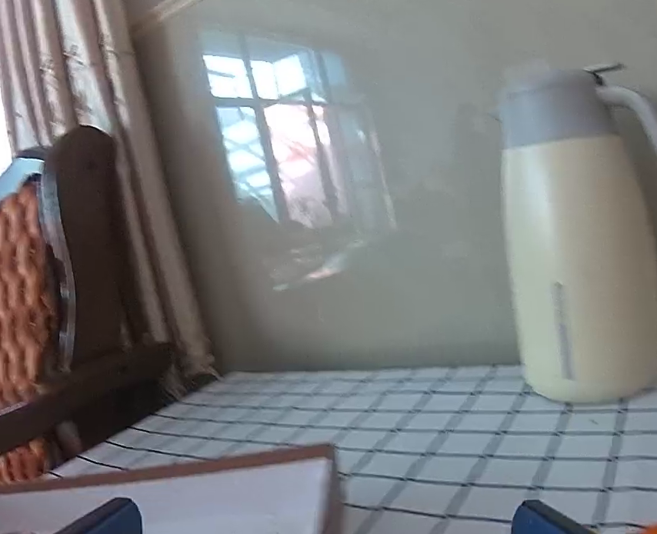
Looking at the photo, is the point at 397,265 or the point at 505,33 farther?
the point at 397,265

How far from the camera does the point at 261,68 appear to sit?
71.5 cm

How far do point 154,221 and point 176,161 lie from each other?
9.5cm

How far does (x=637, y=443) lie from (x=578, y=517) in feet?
0.320

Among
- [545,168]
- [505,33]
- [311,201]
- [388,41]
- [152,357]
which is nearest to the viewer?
[545,168]

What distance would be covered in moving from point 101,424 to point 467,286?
487 millimetres

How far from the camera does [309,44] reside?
67.2 centimetres

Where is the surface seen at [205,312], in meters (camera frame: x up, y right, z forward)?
(-0.064, -0.182, 0.839)

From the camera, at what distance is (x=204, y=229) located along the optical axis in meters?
0.814

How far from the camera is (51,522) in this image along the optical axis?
1.239 ft

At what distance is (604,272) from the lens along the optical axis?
1.354 ft

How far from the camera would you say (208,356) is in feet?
2.696

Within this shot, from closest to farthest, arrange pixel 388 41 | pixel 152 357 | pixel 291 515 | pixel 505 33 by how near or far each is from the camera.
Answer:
pixel 291 515, pixel 505 33, pixel 388 41, pixel 152 357

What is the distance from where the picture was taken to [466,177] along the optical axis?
0.599 m

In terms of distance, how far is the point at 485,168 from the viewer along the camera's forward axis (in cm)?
58.6

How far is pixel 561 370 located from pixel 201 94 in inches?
23.48

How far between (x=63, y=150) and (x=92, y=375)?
0.316m

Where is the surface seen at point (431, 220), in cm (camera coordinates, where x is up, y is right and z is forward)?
(5.3, 11.3, 63.0)

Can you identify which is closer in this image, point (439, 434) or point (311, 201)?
point (439, 434)

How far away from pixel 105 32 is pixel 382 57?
435mm

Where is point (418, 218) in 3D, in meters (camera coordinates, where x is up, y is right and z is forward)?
(0.056, 0.099, 0.639)

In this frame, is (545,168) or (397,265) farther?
(397,265)

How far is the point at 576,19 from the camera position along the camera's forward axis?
0.506 meters
